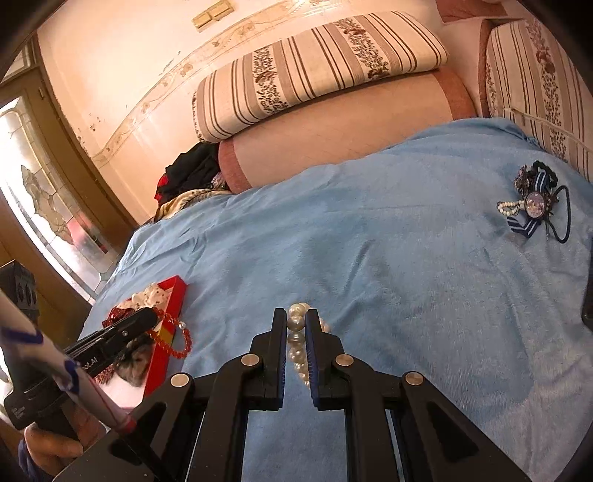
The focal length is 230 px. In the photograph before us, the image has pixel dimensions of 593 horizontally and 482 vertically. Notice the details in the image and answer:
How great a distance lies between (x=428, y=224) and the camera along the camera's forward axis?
264mm

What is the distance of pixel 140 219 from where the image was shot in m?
1.215

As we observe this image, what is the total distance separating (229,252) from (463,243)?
378 mm

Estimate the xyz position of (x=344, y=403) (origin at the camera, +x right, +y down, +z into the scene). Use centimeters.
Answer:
(1.8, 5.0, 6.4)

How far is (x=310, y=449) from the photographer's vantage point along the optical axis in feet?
0.468

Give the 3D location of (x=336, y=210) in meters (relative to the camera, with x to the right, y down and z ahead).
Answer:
(0.073, -0.076, 0.369)

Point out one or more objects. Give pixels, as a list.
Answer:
- white pearl bracelet (297, 341)

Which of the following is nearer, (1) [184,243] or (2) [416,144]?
(2) [416,144]

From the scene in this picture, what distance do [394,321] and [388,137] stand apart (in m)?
0.495

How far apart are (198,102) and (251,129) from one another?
226 mm

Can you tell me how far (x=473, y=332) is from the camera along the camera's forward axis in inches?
5.88

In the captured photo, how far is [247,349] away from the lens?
256 millimetres

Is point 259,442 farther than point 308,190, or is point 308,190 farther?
point 308,190

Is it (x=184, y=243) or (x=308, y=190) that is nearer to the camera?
(x=308, y=190)

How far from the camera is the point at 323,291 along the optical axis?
10.67 inches

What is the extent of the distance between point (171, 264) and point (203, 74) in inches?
30.49

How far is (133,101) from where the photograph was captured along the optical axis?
72.5 cm

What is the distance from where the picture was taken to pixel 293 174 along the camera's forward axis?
2.019ft
